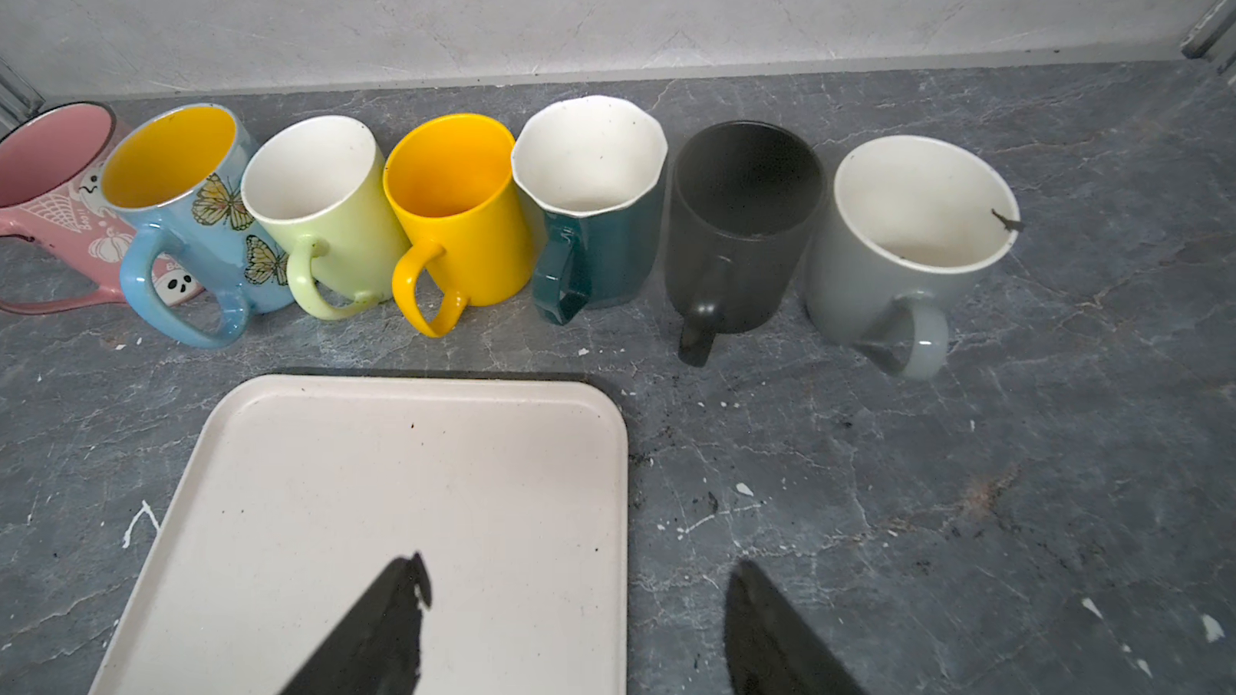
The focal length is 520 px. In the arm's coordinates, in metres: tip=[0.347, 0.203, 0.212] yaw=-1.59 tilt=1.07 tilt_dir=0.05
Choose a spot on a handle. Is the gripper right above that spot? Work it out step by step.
Handle: pixel (428, 250)
Spot straight below the gripper: (612, 633)
Gap right in the image ~ -0.092 m
Gap up in the image ~ 0.169 m
Image right, in the arm's axes = (cos(yaw), sin(yaw)) = (cos(-1.59), sin(-1.59)) = (-0.019, -1.000)
Image up, in the arm's axes = (-sin(yaw), cos(yaw)) = (1.000, -0.019)
Move = gap right * image right + gap up * image up = -0.092 * (-0.019, -1.000) + 0.169 * (1.000, -0.019) = (0.171, 0.089) m
New position = tip + move = (0.347, 0.203) + (0.171, 0.089) = (0.518, 0.292) m
Length of the move = sqrt(0.171**2 + 0.089**2) = 0.193 m
Lined up (within 0.02 m)? 0.193 >= 0.02, so no
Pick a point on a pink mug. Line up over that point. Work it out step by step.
Pink mug: pixel (18, 182)
Spot straight below the gripper: (612, 633)
Gap right in the image ~ -0.373 m
Gap up in the image ~ 0.233 m
Image right, in the arm's axes = (cos(yaw), sin(yaw)) = (cos(-1.59), sin(-1.59)) = (-0.019, -1.000)
Image up, in the arm's axes = (-sin(yaw), cos(yaw)) = (1.000, -0.019)
Move = gap right * image right + gap up * image up = -0.373 * (-0.019, -1.000) + 0.233 * (1.000, -0.019) = (0.240, 0.369) m
New position = tip + move = (0.347, 0.203) + (0.240, 0.369) = (0.587, 0.572) m
Length of the move = sqrt(0.240**2 + 0.369**2) = 0.440 m
Already lined up (within 0.02 m)? 0.440 >= 0.02, so no
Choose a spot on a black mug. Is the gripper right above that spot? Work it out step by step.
Black mug: pixel (750, 173)
Spot straight below the gripper: (612, 633)
Gap right in the image ~ 0.099 m
Gap up in the image ~ 0.221 m
Image right, in the arm's axes = (cos(yaw), sin(yaw)) = (cos(-1.59), sin(-1.59)) = (-0.019, -1.000)
Image up, in the arm's axes = (-sin(yaw), cos(yaw)) = (1.000, -0.019)
Move = gap right * image right + gap up * image up = 0.099 * (-0.019, -1.000) + 0.221 * (1.000, -0.019) = (0.219, -0.103) m
New position = tip + move = (0.347, 0.203) + (0.219, -0.103) = (0.566, 0.100) m
Length of the move = sqrt(0.219**2 + (-0.103)**2) = 0.242 m
Lined up (within 0.02 m)? 0.242 >= 0.02, so no
